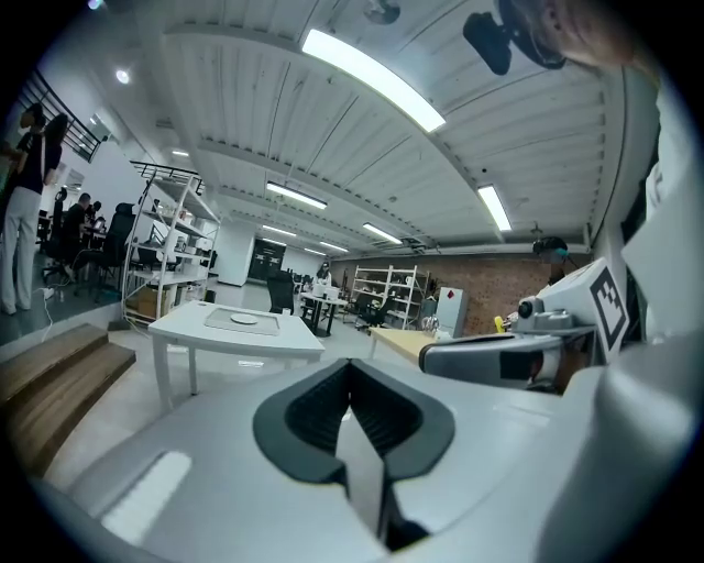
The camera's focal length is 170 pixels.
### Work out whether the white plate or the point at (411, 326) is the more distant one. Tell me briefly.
That's the point at (411, 326).

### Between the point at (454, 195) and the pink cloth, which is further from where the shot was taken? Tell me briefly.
I can't spot any pink cloth.

